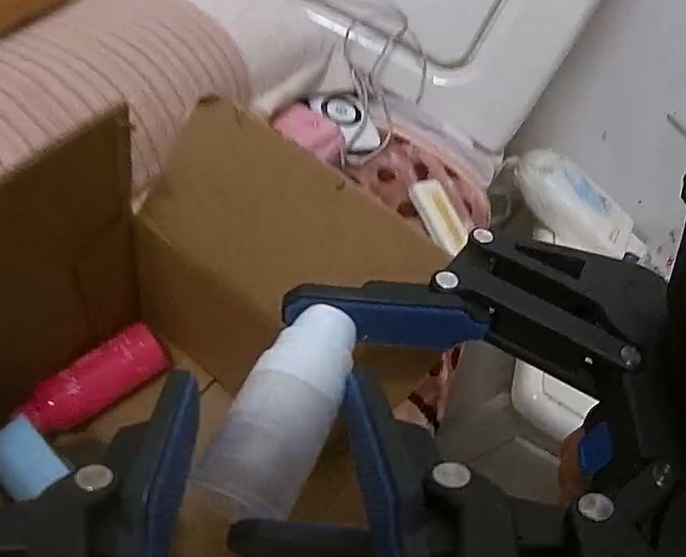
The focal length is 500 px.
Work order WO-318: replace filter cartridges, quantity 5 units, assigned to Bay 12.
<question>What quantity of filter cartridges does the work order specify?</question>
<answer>5 units</answer>
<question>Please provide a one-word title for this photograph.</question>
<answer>Robotics</answer>
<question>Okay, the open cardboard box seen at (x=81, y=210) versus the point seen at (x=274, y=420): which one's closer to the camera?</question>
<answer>the point seen at (x=274, y=420)</answer>
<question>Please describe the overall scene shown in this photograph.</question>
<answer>Black and blue mechanical grippers are positioned over an open cardboard box, with a translucent, white-topped container between the jaws. A bright pink item and a light blue item lie inside the box. In the background are a pale pink ribbed fabric, a pink perforated basket, a loose cable and several white objects.</answer>
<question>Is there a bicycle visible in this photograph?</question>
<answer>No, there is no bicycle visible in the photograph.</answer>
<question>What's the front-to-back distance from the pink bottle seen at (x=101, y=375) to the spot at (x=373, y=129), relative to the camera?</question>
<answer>23.5 centimetres</answer>
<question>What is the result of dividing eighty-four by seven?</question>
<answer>Eighty-four divided by seven equals twelve.</answer>
